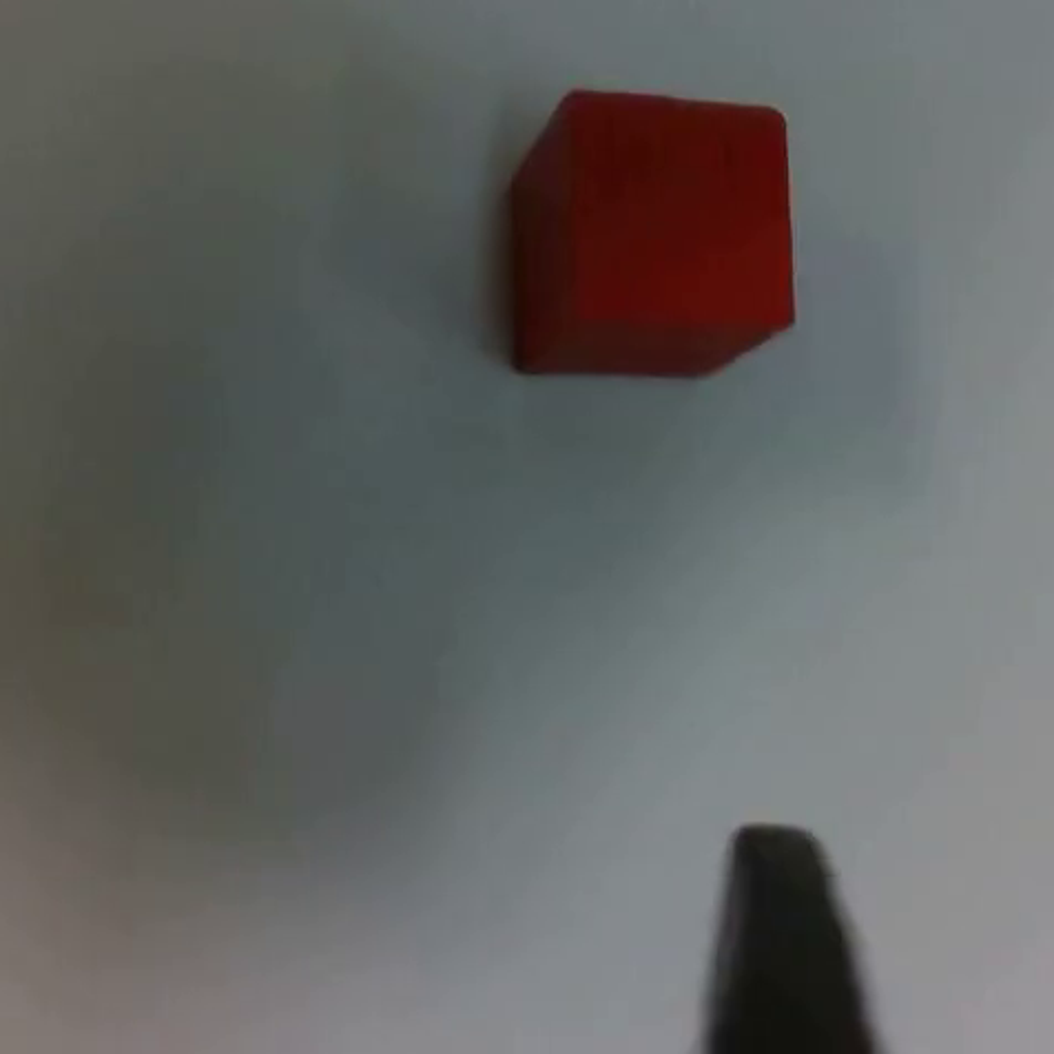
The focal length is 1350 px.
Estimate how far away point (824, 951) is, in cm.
9.5
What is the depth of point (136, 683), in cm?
29.5
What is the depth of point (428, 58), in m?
0.329
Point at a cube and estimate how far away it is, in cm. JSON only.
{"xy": [656, 229], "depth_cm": 28.5}
